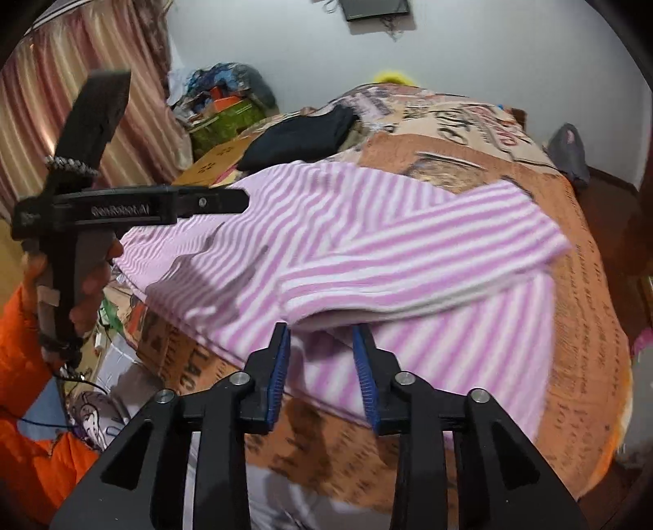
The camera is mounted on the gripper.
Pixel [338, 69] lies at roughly 50.4 inches from the camera.
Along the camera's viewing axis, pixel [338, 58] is 47.6 inches out.
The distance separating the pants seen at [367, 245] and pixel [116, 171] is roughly 70.7 inches.
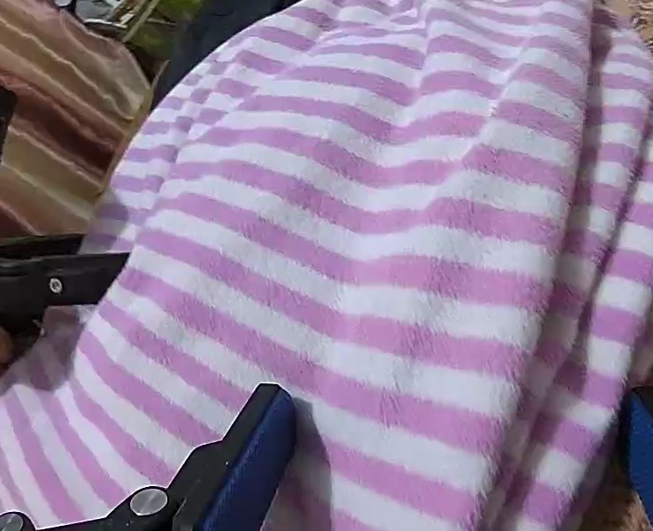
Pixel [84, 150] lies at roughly 68.6 inches from the camera.
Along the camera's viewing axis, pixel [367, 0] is 7.9 inches out.
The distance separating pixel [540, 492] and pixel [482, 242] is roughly 2.1 inches.
